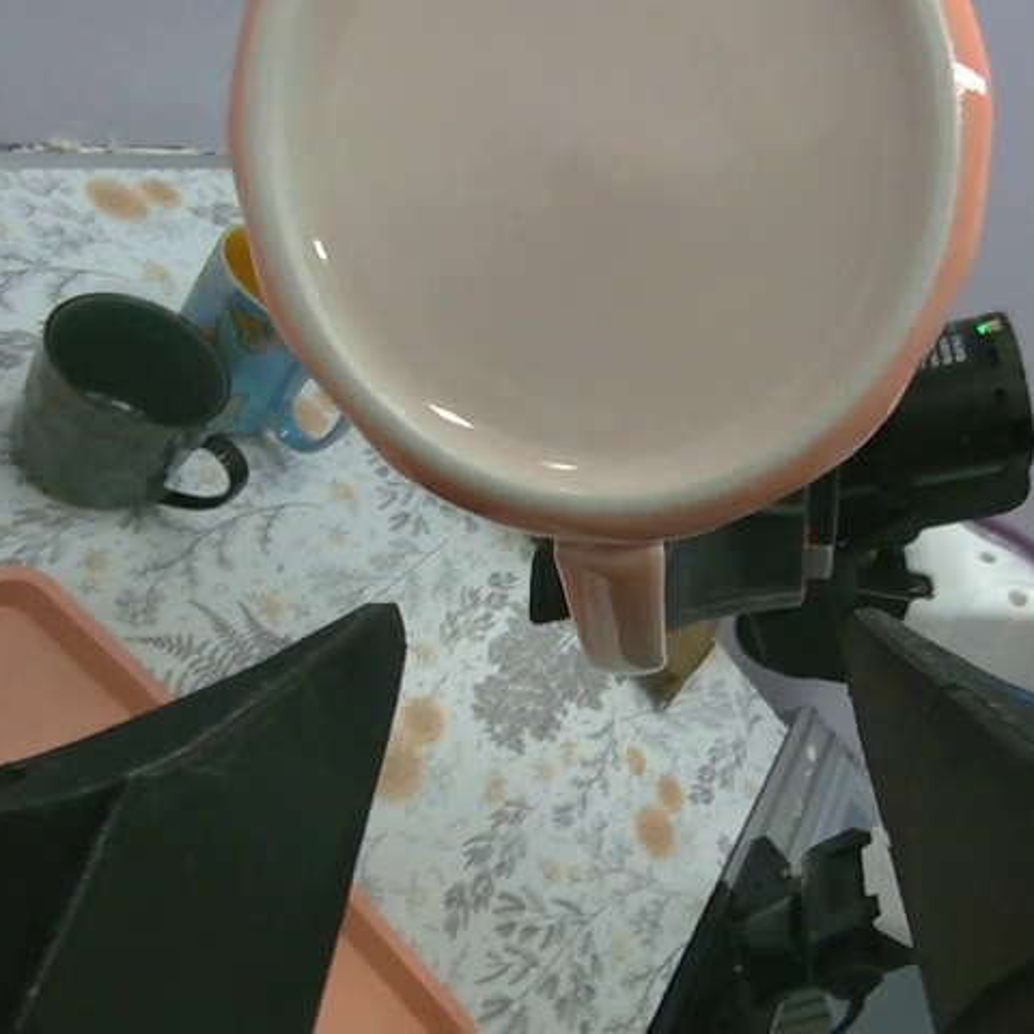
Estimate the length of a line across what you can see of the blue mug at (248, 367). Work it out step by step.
Physical span ≈ 12.2 cm
Edges: (198, 275), (293, 449)
Span in the image = √((293 − 198)² + (449 − 275)²) = 198 px
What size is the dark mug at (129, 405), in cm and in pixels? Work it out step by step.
Physical span ≈ 11.6 cm
Edges: (129, 296), (129, 507)
Span in the image = 507 − 296 = 211 px
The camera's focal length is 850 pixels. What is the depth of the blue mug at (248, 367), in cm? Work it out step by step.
Distance from the camera = focal length × physical span ÷ span in the image = 850 × 12.2 ÷ 198 = 52.4 cm
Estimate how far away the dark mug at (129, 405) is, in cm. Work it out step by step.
Distance from the camera = focal length × physical span ÷ span in the image = 850 × 11.6 ÷ 211 = 46.7 cm
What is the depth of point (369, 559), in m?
0.586
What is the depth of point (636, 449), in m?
0.094
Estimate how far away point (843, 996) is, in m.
0.554
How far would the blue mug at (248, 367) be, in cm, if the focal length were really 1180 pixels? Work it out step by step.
Distance from the camera = focal length × physical span ÷ span in the image = 1180 × 12.2 ÷ 198 = 72.7 cm
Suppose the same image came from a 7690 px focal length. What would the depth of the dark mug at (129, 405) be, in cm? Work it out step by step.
Distance from the camera = focal length × physical span ÷ span in the image = 7690 × 11.6 ÷ 211 = 422.8 cm
